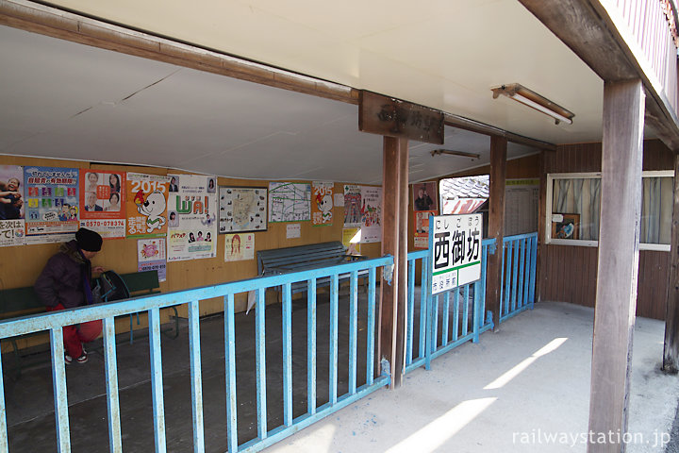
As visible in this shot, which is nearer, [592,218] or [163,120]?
[163,120]

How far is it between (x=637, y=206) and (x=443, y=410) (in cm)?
202

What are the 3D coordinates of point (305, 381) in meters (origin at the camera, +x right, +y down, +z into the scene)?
(-0.30, 1.36, 3.66)

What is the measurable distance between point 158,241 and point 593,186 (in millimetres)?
6052

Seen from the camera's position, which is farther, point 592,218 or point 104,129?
point 592,218

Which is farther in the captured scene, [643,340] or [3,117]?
[643,340]

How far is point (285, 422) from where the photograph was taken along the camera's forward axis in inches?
105

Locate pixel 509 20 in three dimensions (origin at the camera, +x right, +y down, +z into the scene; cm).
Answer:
(73, -88, 179)

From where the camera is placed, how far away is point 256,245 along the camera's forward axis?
599 cm

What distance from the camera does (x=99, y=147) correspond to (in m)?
3.85

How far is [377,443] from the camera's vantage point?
2680 mm

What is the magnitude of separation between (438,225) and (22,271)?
157 inches

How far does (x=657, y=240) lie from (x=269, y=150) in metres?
5.23

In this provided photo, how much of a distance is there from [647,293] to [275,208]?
5222mm

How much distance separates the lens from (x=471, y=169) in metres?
7.43

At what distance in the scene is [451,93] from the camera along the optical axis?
10.1 ft

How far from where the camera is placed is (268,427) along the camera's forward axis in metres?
2.89

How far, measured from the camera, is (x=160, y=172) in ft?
16.1

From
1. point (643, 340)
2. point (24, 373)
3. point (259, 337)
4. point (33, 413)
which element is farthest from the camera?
point (643, 340)

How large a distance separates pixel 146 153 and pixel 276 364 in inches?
97.7

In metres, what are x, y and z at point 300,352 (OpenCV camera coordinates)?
(-0.41, 1.32, 4.36)

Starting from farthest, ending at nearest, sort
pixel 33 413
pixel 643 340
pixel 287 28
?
pixel 643 340
pixel 33 413
pixel 287 28

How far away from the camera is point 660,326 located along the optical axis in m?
5.30
